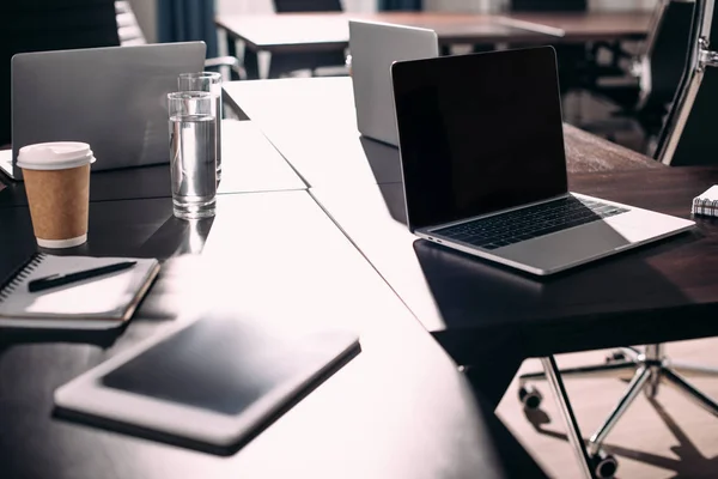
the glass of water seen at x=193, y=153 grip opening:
0.05 m
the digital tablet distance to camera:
1.09 m
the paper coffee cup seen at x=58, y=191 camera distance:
1.40 m
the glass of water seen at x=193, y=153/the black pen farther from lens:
The glass of water
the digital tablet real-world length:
0.24 m
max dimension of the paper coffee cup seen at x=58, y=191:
0.10 m
